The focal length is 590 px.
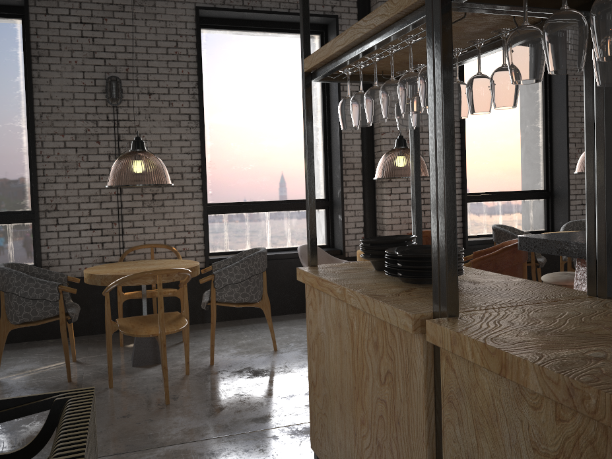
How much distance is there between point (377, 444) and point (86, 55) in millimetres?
5087

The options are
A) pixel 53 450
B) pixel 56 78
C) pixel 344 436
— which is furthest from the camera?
pixel 56 78

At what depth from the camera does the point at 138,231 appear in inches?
239

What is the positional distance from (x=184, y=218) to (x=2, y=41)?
252 centimetres

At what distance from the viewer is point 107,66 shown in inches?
231

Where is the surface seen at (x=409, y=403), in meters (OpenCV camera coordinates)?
(0.33, 0.55, 1.86)

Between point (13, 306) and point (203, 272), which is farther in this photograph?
point (203, 272)

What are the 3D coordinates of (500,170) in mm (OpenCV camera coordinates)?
(2581, -782, 7755)

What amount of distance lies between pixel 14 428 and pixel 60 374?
1.07 metres

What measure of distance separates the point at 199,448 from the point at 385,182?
3.98m

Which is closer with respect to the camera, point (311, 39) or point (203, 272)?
point (203, 272)

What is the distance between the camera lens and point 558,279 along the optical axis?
3741 millimetres

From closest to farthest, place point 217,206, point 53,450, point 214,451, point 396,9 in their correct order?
point 53,450
point 396,9
point 214,451
point 217,206

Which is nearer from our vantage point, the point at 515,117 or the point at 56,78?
the point at 56,78

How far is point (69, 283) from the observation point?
585 centimetres

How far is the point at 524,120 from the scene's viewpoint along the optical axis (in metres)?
7.84

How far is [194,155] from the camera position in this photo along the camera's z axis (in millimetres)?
6194

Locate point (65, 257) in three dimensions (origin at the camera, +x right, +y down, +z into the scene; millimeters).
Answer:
(-2398, 275, 5858)

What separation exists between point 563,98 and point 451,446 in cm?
708

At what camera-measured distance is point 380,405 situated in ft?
6.80

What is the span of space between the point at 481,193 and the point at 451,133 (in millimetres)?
6278

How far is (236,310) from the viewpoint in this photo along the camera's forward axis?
6.40 metres

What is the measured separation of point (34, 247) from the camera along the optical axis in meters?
6.00
